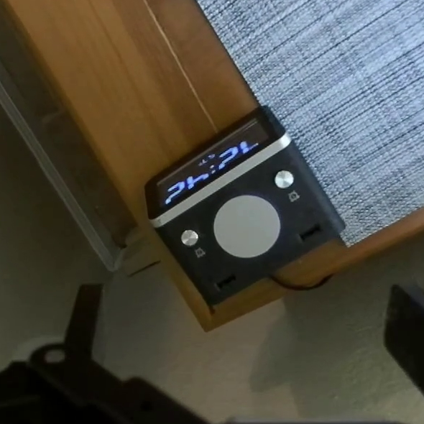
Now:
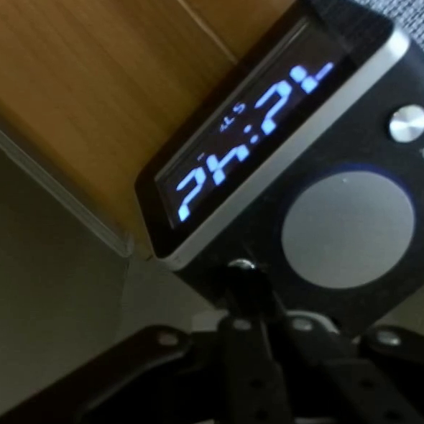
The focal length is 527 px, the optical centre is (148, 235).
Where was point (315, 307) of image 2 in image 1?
[225, 264]
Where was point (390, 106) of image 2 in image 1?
[277, 168]
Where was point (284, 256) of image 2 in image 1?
[213, 232]
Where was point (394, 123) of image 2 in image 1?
[277, 177]
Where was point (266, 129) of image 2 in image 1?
[219, 168]
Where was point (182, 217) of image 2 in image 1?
[166, 202]
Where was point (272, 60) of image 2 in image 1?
[234, 136]
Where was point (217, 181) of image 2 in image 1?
[188, 188]
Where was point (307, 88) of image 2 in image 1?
[244, 152]
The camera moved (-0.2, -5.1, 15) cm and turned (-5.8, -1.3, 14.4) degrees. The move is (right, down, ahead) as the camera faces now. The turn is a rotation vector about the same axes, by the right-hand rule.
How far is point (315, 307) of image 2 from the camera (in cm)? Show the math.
Match in image 1: (225, 264)
Lens distortion: small
Corrected for the turn = (225, 264) rotated by (5.8, 1.3, -14.4) degrees = (235, 189)
Disparity in y = 189 − 307 = -118 px
Pixels from centre = 189 − 235 = -46 px
Depth = (focal length × move down − pixels from centre × move ahead) ÷ disparity = (527 × (-5.1) − (-46) × 15) ÷ (-118) = (-2687.7 − (-690)) ÷ (-118) = -1997.7 ÷ (-118) = 16.9 cm
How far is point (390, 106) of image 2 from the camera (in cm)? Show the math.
Match in image 1: (277, 168)
Lens distortion: small
Corrected for the turn = (277, 168) rotated by (5.8, 1.3, -14.4) degrees = (264, 80)
Disparity in x = 264 − 390 = -126 px
Pixels from centre = 264 − 148 = 116 px
Depth = (focal length × move right − pixels from centre × move ahead) ÷ disparity = (527 × (-0.2) − 116 × 15) ÷ (-126) = (-105.4 − 1740) ÷ (-126) = -1845.4 ÷ (-126) = 14.6 cm
